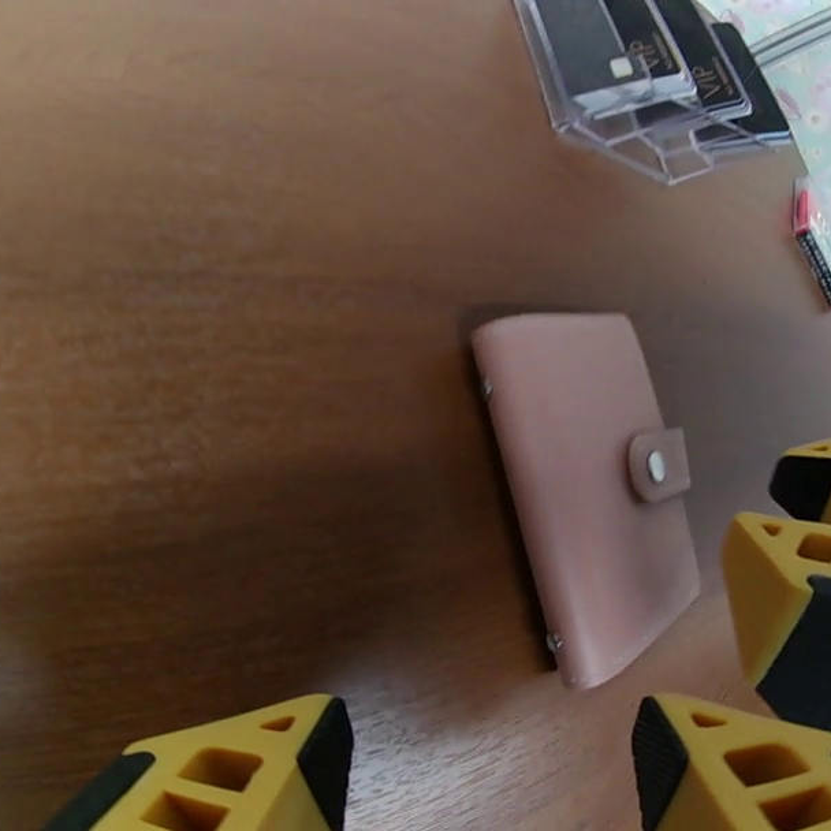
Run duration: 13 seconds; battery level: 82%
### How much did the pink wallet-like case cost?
I can't tell from the photo how much the pink case cost.

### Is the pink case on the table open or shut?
It is shut.

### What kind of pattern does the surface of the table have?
The table has a brown wood grain pattern.

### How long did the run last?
The run lasted 13 seconds.

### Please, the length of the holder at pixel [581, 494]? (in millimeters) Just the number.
109

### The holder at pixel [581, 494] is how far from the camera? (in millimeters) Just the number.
162

